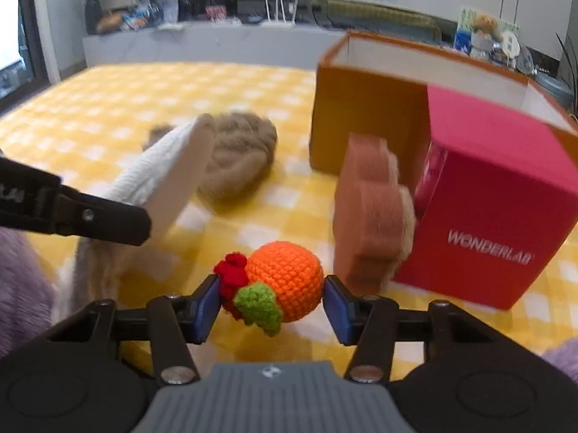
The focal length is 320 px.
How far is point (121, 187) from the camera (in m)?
0.146
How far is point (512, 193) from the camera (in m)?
0.149
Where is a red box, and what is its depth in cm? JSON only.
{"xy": [508, 196], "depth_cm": 15.1}
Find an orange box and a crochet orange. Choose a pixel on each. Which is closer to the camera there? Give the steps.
Orange box: at (372, 80), depth ~ 25.4 cm
Crochet orange: at (286, 266), depth ~ 13.6 cm
Compare the depths: 13.6 < 25.4
Closer to the camera: crochet orange
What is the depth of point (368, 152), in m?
0.227
